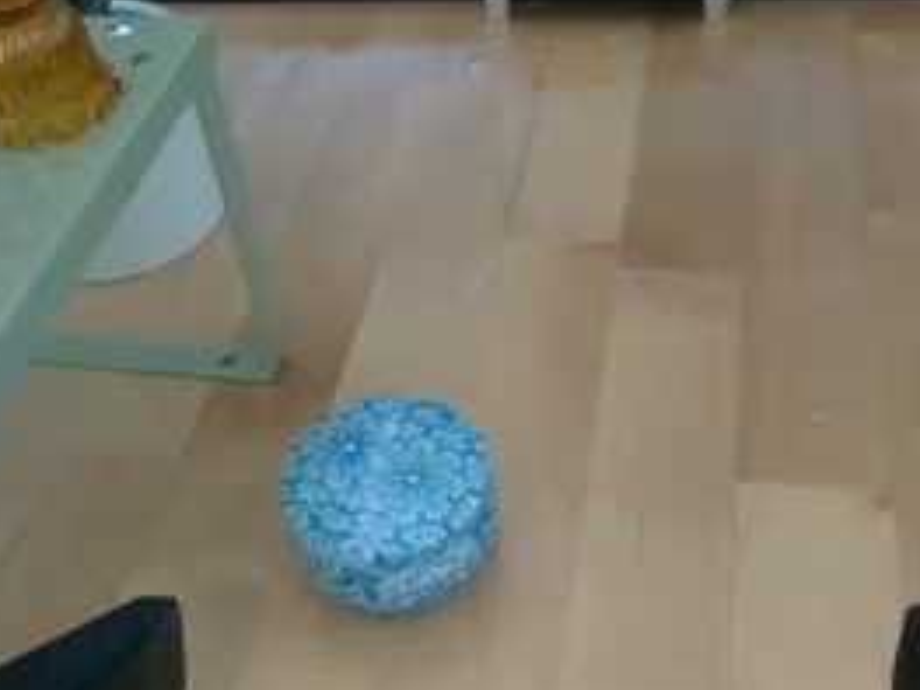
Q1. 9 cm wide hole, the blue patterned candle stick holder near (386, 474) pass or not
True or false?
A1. true

